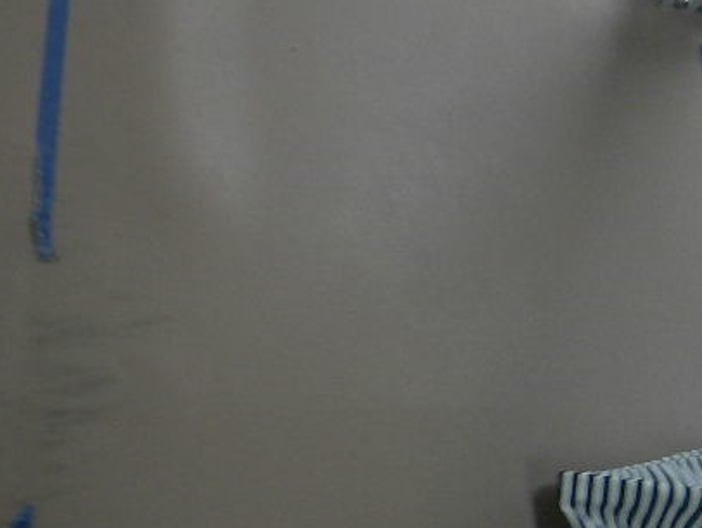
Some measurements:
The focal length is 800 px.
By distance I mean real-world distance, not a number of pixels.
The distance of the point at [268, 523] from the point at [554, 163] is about 259 mm.
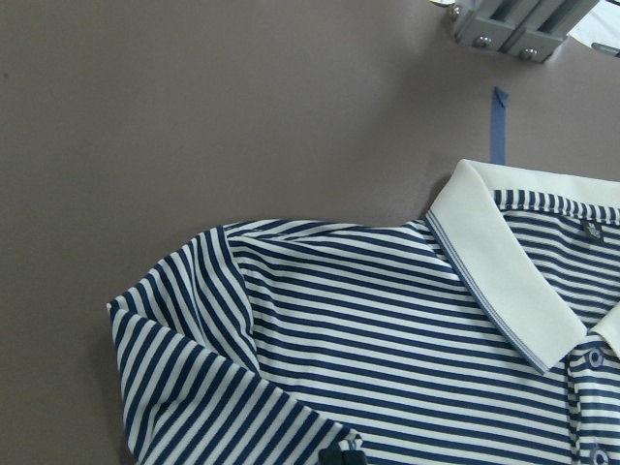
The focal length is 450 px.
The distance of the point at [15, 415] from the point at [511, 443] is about 225 mm.
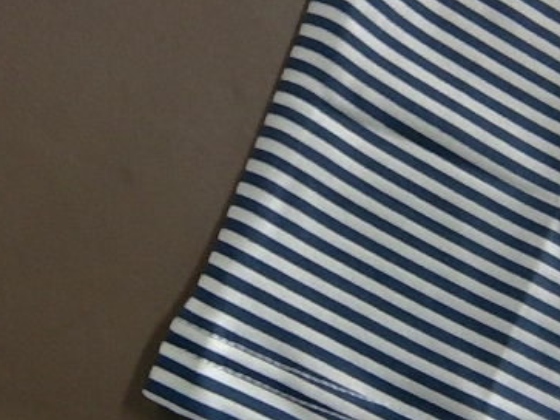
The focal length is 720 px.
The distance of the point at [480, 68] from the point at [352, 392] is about 92 mm.
